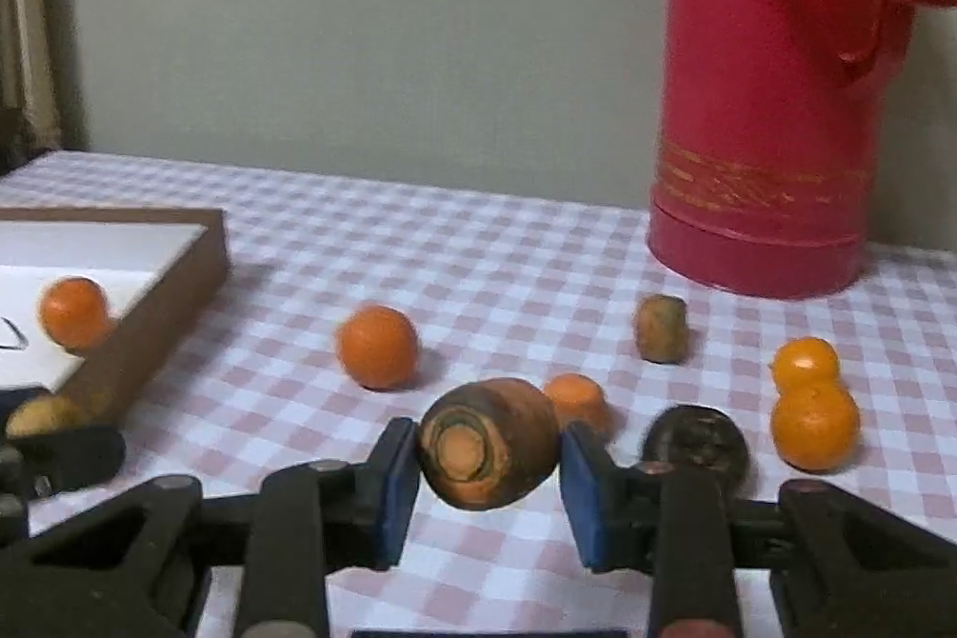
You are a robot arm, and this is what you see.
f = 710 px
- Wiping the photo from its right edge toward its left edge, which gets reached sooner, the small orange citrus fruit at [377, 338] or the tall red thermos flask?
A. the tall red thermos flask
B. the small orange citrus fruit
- A
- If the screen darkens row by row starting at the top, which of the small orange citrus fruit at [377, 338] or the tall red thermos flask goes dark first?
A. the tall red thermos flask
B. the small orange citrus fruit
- A
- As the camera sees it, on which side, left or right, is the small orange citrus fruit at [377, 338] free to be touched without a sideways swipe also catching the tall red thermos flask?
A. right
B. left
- B
